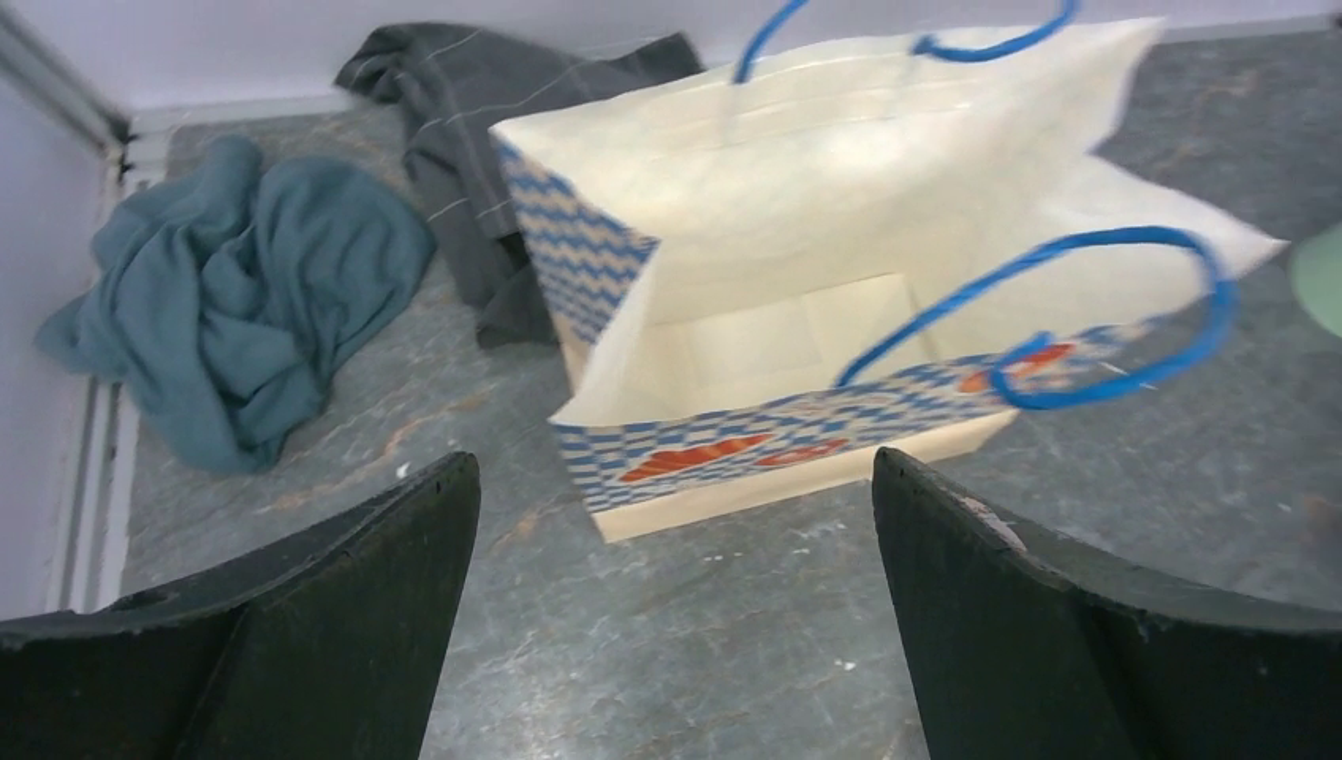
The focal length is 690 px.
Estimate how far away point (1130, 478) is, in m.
0.503
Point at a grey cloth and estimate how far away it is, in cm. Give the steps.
Pixel: (263, 265)
Endpoints: (141, 410), (336, 161)
Span in pixels = sqrt((336 - 141)^2 + (410 - 161)^2) = 316 px
True span: about 22.0 cm
Distance = focal length * true span / span in pixels = 690 * 22.0 / 316 = 48.0 cm
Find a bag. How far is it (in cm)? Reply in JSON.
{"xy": [766, 212], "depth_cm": 37.1}
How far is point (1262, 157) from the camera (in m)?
0.608
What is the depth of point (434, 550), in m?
0.121
